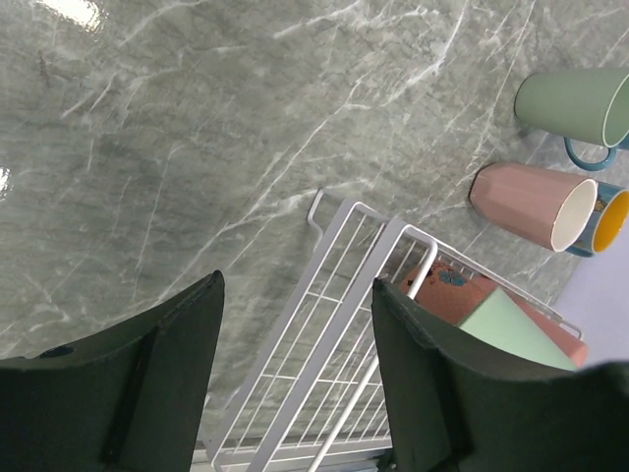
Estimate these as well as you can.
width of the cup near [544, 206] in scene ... 3.0 inches
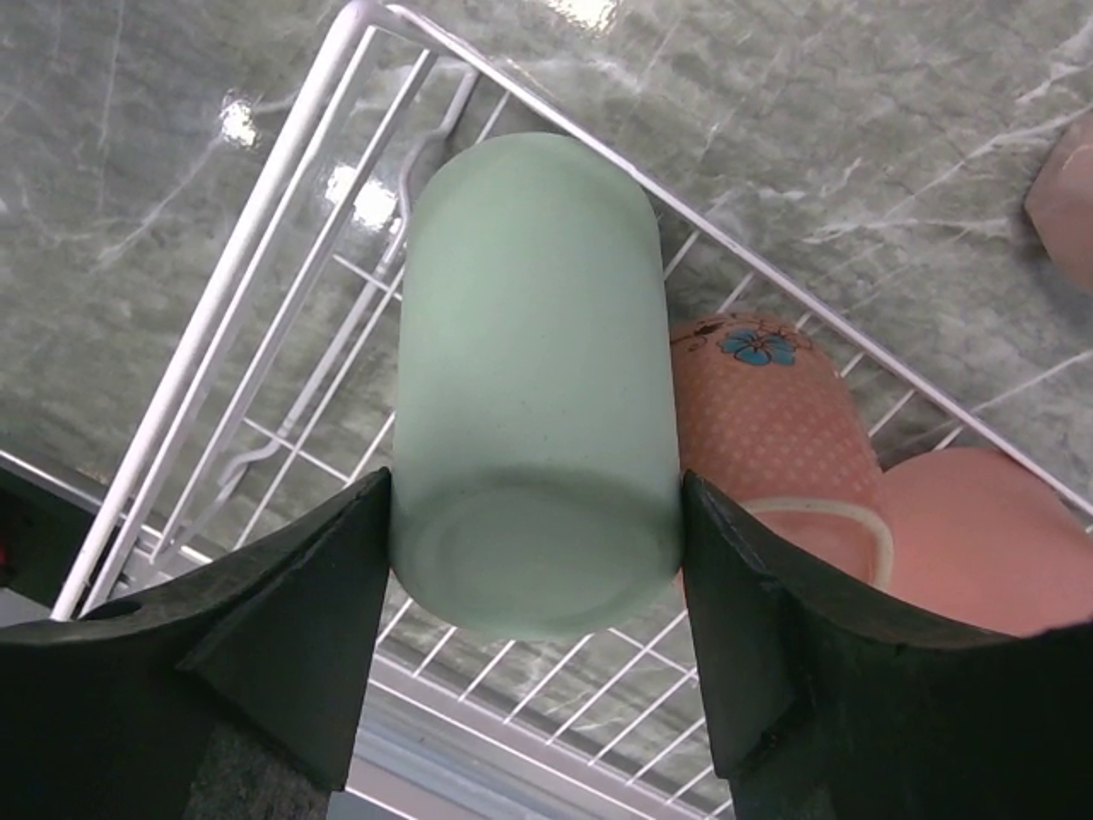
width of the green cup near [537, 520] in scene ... 2.4 inches
